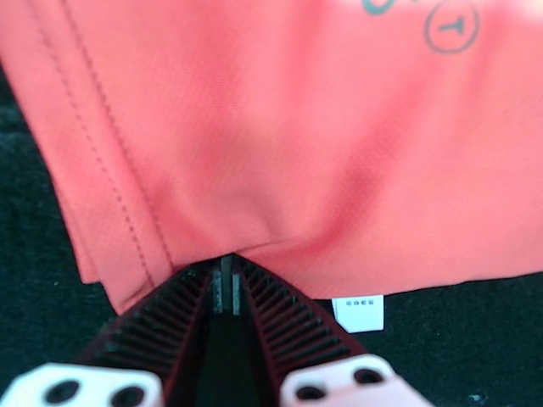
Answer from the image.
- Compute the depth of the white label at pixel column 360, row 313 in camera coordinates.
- It's 13.3 centimeters away.
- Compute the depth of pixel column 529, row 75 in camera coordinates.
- It's 11.1 centimeters away.
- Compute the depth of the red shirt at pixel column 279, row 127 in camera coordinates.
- It's 10.6 centimeters away.
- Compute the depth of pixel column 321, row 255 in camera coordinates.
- It's 12.2 centimeters away.
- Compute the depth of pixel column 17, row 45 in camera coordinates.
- It's 9.3 centimeters away.
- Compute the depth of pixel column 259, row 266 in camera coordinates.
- It's 11.3 centimeters away.
